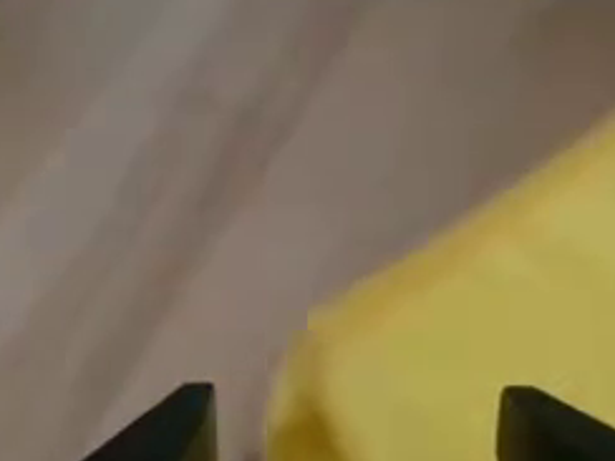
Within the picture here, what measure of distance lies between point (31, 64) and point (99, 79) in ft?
0.057

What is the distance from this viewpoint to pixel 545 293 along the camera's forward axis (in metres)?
0.170

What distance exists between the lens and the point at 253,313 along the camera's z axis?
0.555 feet

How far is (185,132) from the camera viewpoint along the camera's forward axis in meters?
0.194

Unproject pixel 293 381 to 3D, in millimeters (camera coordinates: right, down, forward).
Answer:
(-3, 30, 160)

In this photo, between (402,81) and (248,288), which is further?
(402,81)

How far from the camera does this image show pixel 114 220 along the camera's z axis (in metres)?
0.178

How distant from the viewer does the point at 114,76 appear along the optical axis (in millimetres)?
201

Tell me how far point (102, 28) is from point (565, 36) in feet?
0.397

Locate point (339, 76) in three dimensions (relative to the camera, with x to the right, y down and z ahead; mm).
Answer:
(8, -38, 208)

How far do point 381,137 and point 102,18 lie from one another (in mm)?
78

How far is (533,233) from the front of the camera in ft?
0.583

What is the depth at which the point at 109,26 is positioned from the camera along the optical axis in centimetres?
21.0

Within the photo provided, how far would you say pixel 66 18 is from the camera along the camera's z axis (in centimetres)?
21.1

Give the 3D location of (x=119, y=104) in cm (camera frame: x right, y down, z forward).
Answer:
(-4.5, -3.0, 19.7)

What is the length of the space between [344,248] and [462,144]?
1.68 inches

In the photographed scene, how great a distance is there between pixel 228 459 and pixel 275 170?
69 mm

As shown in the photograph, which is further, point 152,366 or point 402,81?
point 402,81

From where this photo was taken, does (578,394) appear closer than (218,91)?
Yes

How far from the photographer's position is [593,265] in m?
0.174

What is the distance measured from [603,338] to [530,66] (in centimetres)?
8.1
